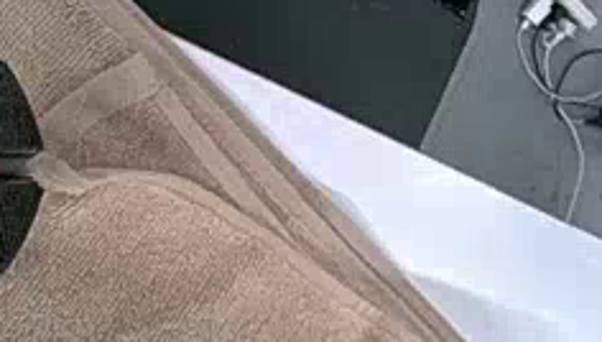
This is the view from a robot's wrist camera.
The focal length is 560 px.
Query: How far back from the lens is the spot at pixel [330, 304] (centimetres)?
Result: ~25.8 centimetres
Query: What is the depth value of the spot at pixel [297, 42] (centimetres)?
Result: ~74.4 centimetres
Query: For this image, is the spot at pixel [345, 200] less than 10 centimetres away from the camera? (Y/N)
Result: N
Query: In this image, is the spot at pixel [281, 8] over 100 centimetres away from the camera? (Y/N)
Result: N
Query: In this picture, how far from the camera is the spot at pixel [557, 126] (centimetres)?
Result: ~141.8 centimetres
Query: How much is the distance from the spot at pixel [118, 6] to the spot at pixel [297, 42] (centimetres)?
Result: ~54.9 centimetres
